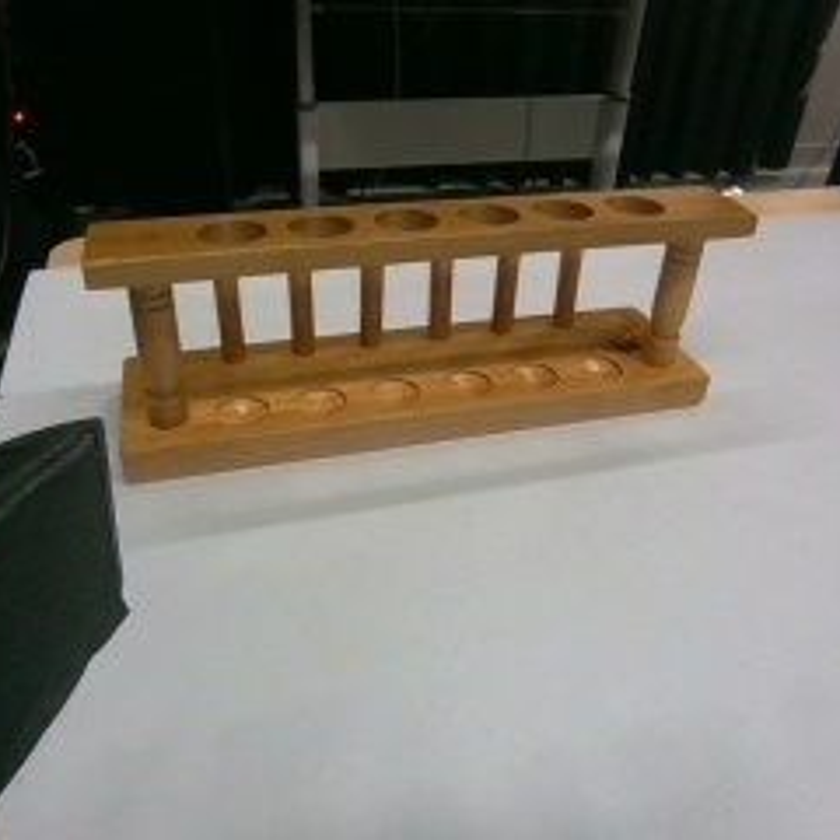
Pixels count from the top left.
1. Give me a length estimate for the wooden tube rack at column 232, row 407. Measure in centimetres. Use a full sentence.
The true length of the wooden tube rack at column 232, row 407, not its pixel size, is 21.4 cm.
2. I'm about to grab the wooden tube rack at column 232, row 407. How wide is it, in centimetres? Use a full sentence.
Measured across, the wooden tube rack at column 232, row 407 comes to 9.0 cm.
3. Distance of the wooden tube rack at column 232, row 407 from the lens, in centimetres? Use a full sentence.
The wooden tube rack at column 232, row 407 appears at a camera distance of 29.4 cm.
